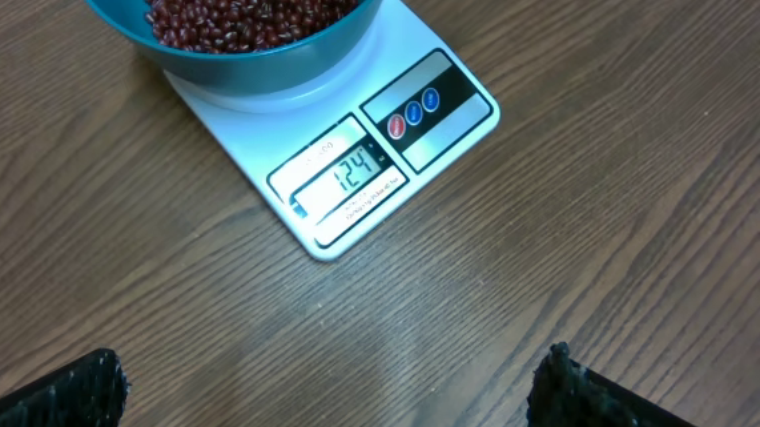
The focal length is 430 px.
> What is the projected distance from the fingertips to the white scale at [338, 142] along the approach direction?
18.5 cm
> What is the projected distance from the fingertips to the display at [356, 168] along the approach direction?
17.7 cm
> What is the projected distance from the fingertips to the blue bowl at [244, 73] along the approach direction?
13.9 cm
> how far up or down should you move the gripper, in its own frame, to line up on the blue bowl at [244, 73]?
4.6 cm up
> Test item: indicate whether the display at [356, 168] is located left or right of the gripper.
Right
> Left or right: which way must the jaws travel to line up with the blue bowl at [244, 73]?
Left
